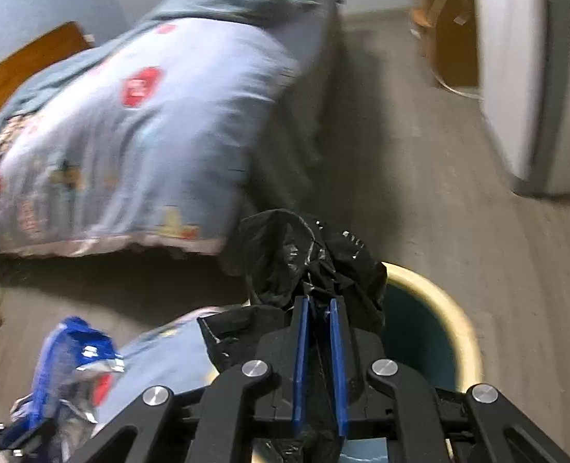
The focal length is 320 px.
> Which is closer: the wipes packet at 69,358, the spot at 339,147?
The wipes packet at 69,358.
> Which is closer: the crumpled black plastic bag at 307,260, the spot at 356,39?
The crumpled black plastic bag at 307,260.
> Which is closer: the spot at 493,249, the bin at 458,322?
The bin at 458,322.
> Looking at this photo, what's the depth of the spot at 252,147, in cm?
About 37.7 cm.
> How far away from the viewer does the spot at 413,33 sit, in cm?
About 167.8 cm.
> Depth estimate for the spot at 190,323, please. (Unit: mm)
About 397 mm.
